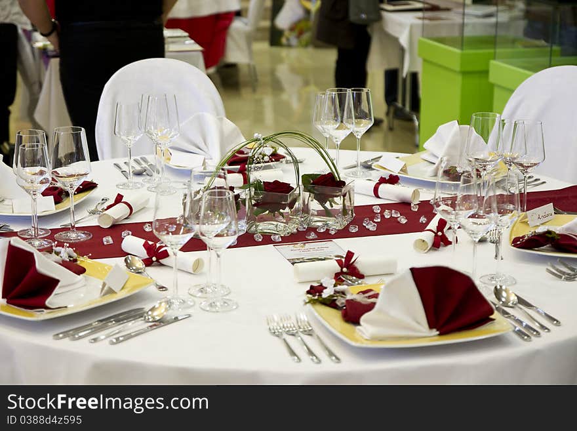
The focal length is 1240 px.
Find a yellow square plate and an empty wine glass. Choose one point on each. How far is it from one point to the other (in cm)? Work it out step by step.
Yellow square plate: at (398, 343), depth ≈ 192.7 cm
Empty wine glass: at (173, 230), depth ≈ 207.9 cm
Difference in the image plane ≈ 40.3 cm
Depth difference = 207.9 − 192.7 = 15.2 cm
Distance = √(difference in the image plane² + depth difference²) = √(40.3² + 15.2²) = 43.1 cm
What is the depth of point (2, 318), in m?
2.08
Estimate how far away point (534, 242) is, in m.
2.31
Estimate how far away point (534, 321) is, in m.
2.04
